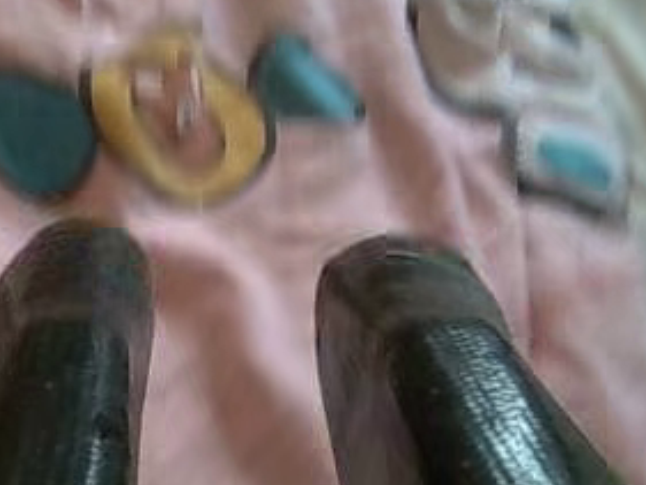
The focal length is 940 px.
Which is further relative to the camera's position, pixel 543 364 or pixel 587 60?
pixel 587 60

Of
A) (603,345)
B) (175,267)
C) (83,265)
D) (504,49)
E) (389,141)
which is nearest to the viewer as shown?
(83,265)

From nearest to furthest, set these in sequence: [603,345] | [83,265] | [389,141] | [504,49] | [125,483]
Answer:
[125,483] < [83,265] < [603,345] < [389,141] < [504,49]

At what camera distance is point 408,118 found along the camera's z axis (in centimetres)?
35.4

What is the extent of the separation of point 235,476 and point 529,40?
9.50 inches

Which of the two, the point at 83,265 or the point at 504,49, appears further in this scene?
the point at 504,49

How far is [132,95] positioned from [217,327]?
3.47 inches

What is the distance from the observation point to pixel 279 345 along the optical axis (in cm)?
27.8

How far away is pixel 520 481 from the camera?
6.3cm

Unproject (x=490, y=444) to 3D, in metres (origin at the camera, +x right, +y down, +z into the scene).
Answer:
(0.011, 0.014, 0.066)

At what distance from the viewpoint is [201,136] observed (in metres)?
0.317

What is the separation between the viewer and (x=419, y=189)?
0.337 m

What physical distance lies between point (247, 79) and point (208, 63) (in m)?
0.016

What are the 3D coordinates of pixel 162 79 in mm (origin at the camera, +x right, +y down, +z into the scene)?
(-56, -57, 319)

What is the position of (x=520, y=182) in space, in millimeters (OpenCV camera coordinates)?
(71, -22, 353)

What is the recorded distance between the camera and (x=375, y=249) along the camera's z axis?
9.9cm

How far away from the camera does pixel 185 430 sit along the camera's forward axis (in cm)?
25.8

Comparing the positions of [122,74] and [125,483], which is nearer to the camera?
[125,483]

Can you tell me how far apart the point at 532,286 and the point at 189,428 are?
130 millimetres

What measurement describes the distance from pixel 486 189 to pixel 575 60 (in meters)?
0.098

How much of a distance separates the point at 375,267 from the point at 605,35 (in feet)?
1.344

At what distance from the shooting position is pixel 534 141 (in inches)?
14.51

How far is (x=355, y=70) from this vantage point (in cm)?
35.9
